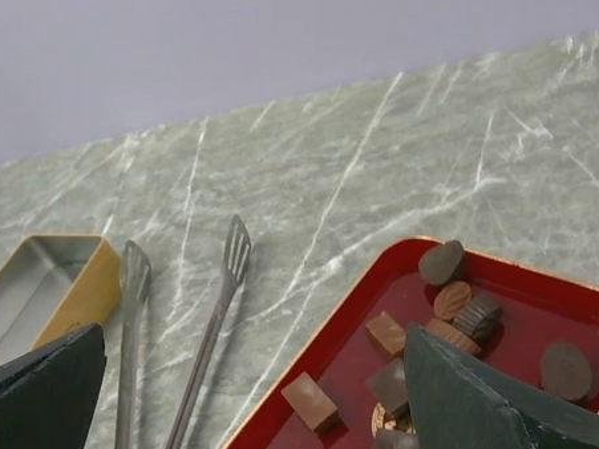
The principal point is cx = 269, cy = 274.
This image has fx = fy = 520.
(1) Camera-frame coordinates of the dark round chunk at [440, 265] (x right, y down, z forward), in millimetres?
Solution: (114, -6, 347)
